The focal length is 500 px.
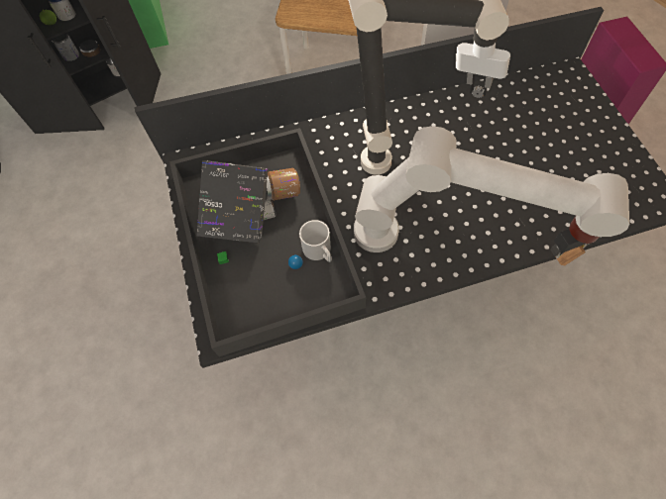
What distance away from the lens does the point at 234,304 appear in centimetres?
137.9

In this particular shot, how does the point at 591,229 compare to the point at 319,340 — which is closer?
the point at 591,229

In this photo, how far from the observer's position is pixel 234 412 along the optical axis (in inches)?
73.56

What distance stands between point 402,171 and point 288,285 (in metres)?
0.47

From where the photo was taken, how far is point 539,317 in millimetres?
1976

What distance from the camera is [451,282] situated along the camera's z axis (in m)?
1.38

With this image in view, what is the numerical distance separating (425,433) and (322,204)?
0.93m

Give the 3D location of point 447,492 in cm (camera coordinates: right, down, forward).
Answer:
(39.4, 83.9, 170.2)

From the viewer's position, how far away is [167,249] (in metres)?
2.20

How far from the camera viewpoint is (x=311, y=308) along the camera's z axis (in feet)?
4.47

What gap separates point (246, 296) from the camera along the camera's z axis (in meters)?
1.39

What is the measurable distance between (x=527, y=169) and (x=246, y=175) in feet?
2.35

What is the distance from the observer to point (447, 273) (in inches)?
54.88

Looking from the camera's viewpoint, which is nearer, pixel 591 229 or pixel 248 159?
pixel 591 229

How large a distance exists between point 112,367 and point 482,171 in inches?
62.60

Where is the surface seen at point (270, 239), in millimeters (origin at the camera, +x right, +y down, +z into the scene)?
(-181, -30, 1468)

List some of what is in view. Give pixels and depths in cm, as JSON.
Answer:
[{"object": "mug", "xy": [315, 237], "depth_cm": 146.0}, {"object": "box", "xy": [232, 201], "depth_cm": 136.7}, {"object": "jar", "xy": [282, 184], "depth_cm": 143.3}]
